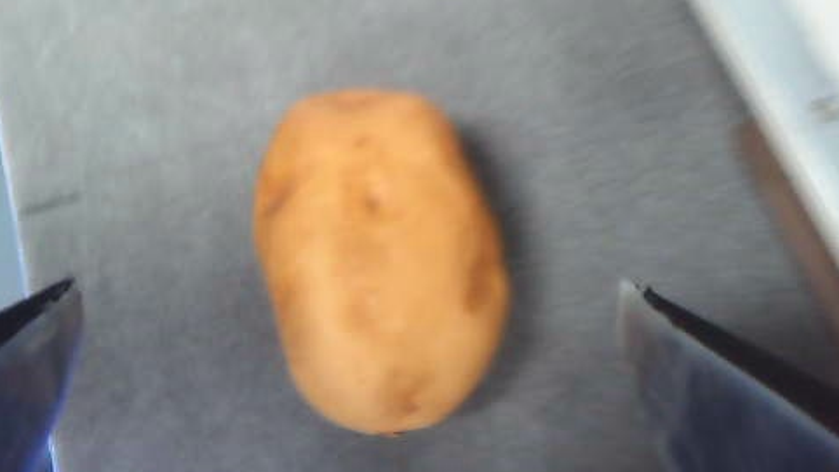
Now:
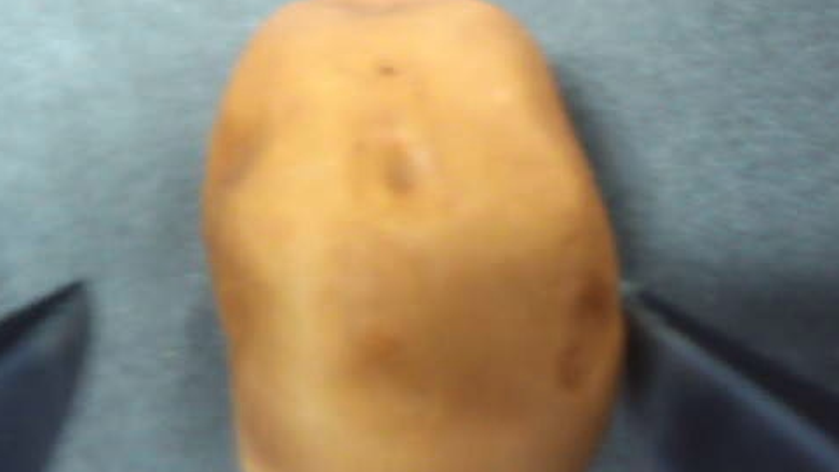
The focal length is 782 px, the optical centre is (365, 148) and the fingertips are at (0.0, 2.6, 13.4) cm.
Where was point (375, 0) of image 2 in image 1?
[351, 98]
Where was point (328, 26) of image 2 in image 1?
[325, 117]
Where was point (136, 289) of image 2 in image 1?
[198, 287]
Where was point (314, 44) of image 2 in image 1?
[318, 128]
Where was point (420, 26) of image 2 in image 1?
[378, 115]
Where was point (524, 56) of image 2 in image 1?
[439, 129]
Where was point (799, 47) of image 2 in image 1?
[619, 111]
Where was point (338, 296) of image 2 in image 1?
[340, 271]
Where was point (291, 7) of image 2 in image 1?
[302, 105]
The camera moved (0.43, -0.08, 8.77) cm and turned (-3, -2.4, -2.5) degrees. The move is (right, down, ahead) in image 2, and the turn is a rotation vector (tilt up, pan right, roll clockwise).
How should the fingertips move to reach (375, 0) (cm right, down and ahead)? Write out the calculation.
Same point in image 1: (351, 98)
Lens distortion: small
Without the rotation = (351, 98) rotated by (3, 2.4, 2.5) degrees = (387, 57)
Disparity in y = 57 - 0 = 57 px
Pixels from centre = 57 - 148 = -91 px
Depth = (focal length * move down - pixels from centre * move ahead) / disparity = (782 * (-0.08) - (-91) * 8.77) / 57 = (-62.56 - (-798.07)) / 57 = 735.51 / 57 = 12.9 cm
Right of the camera = (x - centre x) * depth / focal length = (375 - 365) * 12.9 / 782 = 0.2 cm
Down from the camera = (y - centre y) * depth / focal length = (0 - 148) * 12.9 / 782 = -2.4 cm
From the fingertips = (right, down, depth) - fingertips = (0.2, -2.4, 12.9) - (0.0, 2.6, 13.4) = (0.2, -5.0, -0.5) cm
If I closed now, would that point be between the fingertips? no
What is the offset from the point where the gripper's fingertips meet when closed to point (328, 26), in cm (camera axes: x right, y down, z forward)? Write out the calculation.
Same point in image 1: (325, 117)
Lens distortion: small
Without the rotation = (325, 117) rotated by (3, 2.4, 2.5) degrees = (360, 75)
Disparity in y = 75 - 26 = 49 px
Pixels from centre = 75 - 148 = -73 px
Depth = (focal length * move down - pixels from centre * move ahead) / disparity = (782 * (-0.08) - (-73) * 8.77) / 49 = (-62.56 - (-640.21)) / 49 = 577.65 / 49 = 11.8 cm
Right of the camera = (x - centre x) * depth / focal length = (328 - 365) * 11.8 / 782 = -0.6 cm
Down from the camera = (y - centre y) * depth / focal length = (26 - 148) * 11.8 / 782 = -1.8 cm
From the fingertips = (right, down, depth) - fingertips = (-0.6, -1.8, 11.8) - (0.0, 2.6, 13.4) = (-0.6, -4.4, -1.6) cm
If I closed now, would that point be between the fingertips? no
